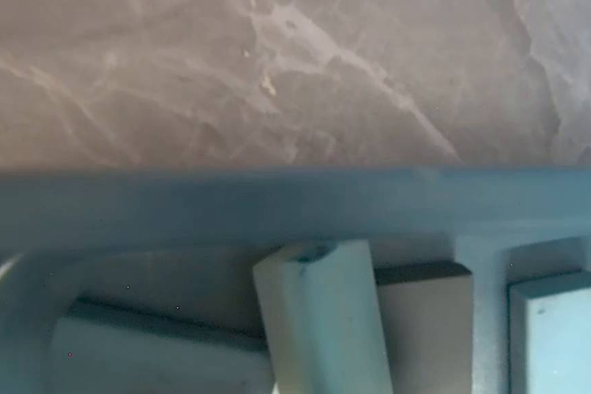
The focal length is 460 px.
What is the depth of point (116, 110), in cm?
9.4
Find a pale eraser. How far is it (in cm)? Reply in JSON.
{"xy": [322, 346], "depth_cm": 9.2}
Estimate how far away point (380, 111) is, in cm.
10.6
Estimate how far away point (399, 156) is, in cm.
10.9
